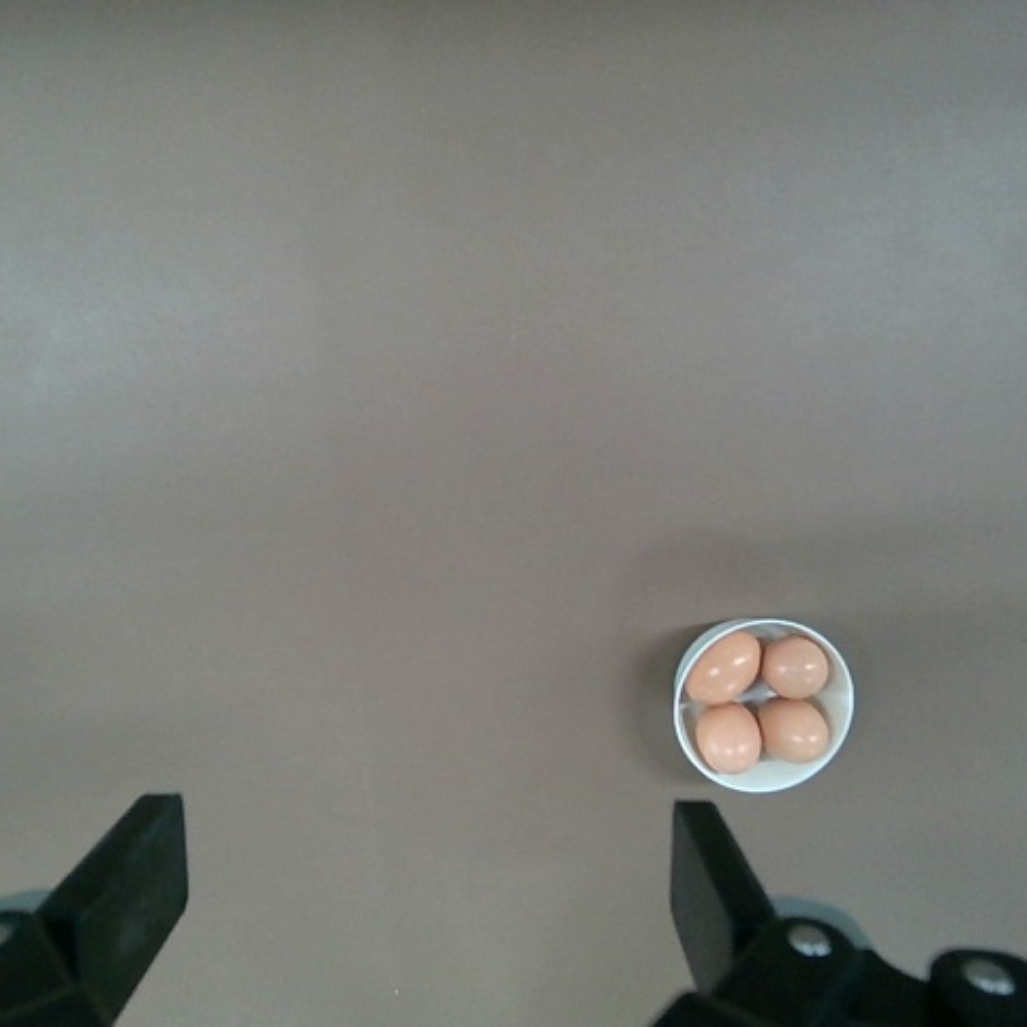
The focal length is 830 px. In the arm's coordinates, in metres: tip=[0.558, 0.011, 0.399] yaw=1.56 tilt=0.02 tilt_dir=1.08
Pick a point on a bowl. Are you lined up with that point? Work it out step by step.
Bowl: pixel (773, 775)
Where the gripper would land: (460, 532)
Gap right in the picture ≈ 0.206 m
Gap up in the picture ≈ -0.160 m
Picture right, in the arm's axes = (cos(yaw), sin(yaw)) = (cos(1.56), sin(1.56)) = (0.011, 1.000)
Picture up, in the arm's axes = (-sin(yaw), cos(yaw)) = (-1.000, 0.011)
Move = gap right * picture right + gap up * picture up = 0.206 * (0.011, 1.000) + (-0.160) * (-1.000, 0.011) = (0.162, 0.204) m
New position = tip + move = (0.558, 0.011) + (0.162, 0.204) = (0.720, 0.215) m
Distance to move = sqrt(0.162^2 + 0.204^2) = 0.260 m
Lined up (within 0.02 m)? 0.260 >= 0.02, so no
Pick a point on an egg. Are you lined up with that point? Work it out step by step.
Egg: pixel (726, 668)
Where the gripper would land: (460, 532)
Gap right in the picture ≈ 0.172 m
Gap up in the picture ≈ -0.085 m
Picture right, in the arm's axes = (cos(yaw), sin(yaw)) = (cos(1.56), sin(1.56)) = (0.011, 1.000)
Picture up, in the arm's axes = (-sin(yaw), cos(yaw)) = (-1.000, 0.011)
Move = gap right * picture right + gap up * picture up = 0.172 * (0.011, 1.000) + (-0.085) * (-1.000, 0.011) = (0.087, 0.171) m
New position = tip + move = (0.558, 0.011) + (0.087, 0.171) = (0.645, 0.182) m
Distance to move = sqrt(0.087^2 + 0.171^2) = 0.192 m
Lined up (within 0.02 m)? 0.192 >= 0.02, so no
